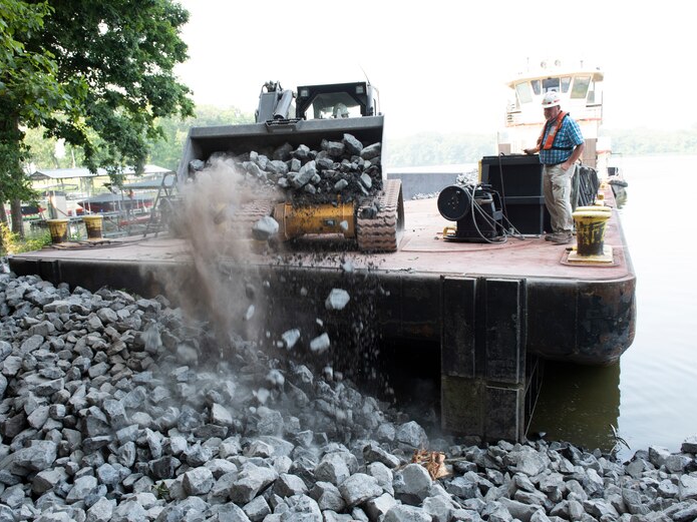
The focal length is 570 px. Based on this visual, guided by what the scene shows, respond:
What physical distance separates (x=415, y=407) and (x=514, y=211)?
9.23 ft

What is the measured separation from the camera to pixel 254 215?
5159 millimetres

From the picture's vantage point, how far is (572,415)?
5.06 meters

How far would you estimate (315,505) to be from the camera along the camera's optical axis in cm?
268

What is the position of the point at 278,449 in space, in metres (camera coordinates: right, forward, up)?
(-0.43, 3.46, -1.15)

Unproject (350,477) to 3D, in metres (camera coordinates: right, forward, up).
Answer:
(0.01, 2.91, -1.11)

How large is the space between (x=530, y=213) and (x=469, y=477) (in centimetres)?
365

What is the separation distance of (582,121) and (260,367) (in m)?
17.6

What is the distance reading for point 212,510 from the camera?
2671 mm

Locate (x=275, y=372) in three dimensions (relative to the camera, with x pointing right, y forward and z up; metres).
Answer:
(-0.55, 4.25, -0.84)

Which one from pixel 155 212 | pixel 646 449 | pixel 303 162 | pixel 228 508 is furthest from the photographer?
pixel 155 212

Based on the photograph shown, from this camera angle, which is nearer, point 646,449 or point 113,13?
point 646,449

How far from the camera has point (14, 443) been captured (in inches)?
136

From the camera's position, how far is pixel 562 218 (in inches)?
230

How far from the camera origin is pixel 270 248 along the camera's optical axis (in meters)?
5.26

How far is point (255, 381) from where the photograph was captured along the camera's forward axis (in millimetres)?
4260

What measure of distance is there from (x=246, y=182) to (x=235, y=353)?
172cm

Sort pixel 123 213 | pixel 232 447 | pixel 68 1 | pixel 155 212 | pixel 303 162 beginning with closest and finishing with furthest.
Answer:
1. pixel 232 447
2. pixel 303 162
3. pixel 155 212
4. pixel 68 1
5. pixel 123 213

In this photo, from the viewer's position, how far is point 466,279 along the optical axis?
4.01 metres

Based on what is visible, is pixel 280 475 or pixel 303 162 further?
pixel 303 162

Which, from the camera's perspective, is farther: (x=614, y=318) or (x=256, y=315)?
(x=256, y=315)

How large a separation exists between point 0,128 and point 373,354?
9711 mm

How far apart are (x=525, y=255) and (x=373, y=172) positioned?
1.61m
